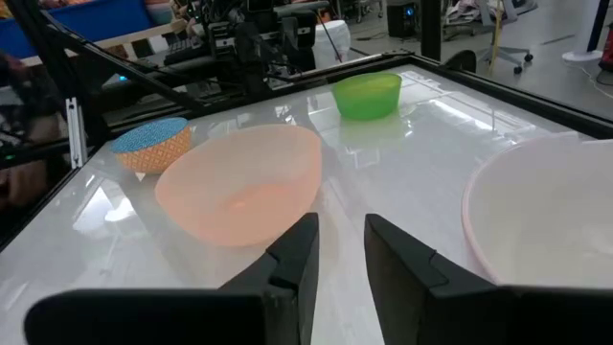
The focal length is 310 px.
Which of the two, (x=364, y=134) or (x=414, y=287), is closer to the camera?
(x=414, y=287)

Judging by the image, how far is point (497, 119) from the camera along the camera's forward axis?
44.2cm

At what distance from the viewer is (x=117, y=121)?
2.432 ft

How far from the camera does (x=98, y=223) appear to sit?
1.366 feet

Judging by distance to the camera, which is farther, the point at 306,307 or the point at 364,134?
the point at 364,134

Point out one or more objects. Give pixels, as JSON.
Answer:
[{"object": "white bowl", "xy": [546, 230]}]

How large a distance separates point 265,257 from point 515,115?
1.620 ft

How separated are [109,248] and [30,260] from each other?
0.353ft

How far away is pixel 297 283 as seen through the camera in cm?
6.1

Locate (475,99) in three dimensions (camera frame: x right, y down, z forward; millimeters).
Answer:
(284, -125, 518)

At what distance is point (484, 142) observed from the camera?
0.402m

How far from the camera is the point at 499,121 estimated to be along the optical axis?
439 millimetres

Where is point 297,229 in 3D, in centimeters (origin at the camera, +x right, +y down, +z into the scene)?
(-0.3, 1.6, 9.0)

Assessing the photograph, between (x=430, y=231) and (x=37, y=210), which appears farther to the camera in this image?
(x=37, y=210)

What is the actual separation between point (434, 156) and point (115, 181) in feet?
1.634

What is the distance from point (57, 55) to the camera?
578 millimetres

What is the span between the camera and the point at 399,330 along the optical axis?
0.240 ft

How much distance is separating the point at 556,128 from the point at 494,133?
7.0 centimetres
